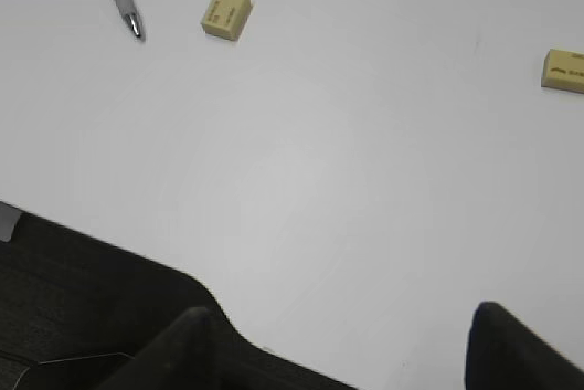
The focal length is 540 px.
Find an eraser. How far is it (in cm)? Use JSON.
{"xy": [569, 71], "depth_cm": 33.8}
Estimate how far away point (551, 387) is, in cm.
8.5
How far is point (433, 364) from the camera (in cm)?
30.2
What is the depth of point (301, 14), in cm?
36.7
